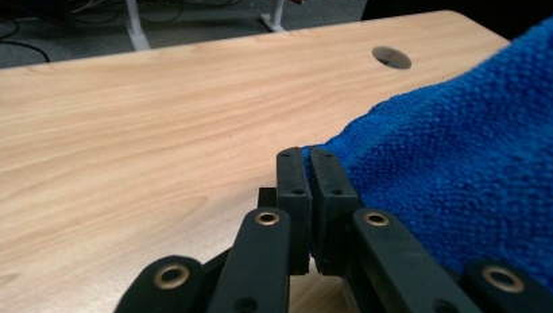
Question: Can you tell if the point at 460,55 is closer to the camera than the point at 221,118?
Answer: Nope

Question: Can you tell if the point at 91,51 is closer to the camera than the point at 296,27?
Answer: Yep

Question: Can you tell if the point at 134,142 is closer to the camera than the point at 235,26?
Answer: Yep

Question: How far into the scene is the point at 223,14, counting from the camera? No need to be exact.
Answer: 6ft

Question: How far are the point at 221,118 and the point at 235,26 from each other? No need to be exact.
Answer: 5ft

